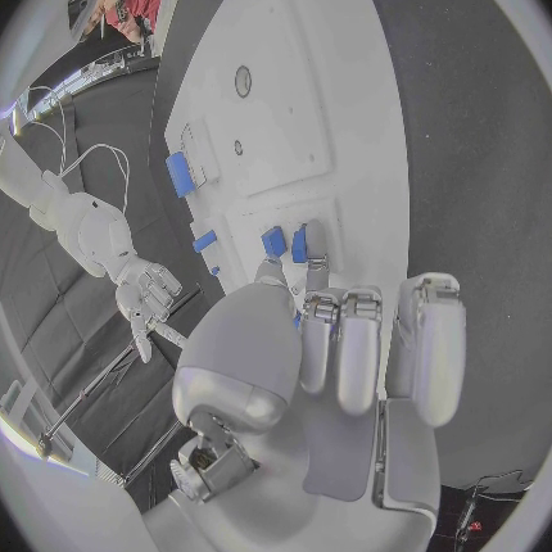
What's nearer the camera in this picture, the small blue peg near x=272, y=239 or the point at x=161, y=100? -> the small blue peg near x=272, y=239
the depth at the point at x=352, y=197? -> 0.114 meters.
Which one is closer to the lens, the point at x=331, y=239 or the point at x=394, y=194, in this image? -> The point at x=394, y=194 is nearer.
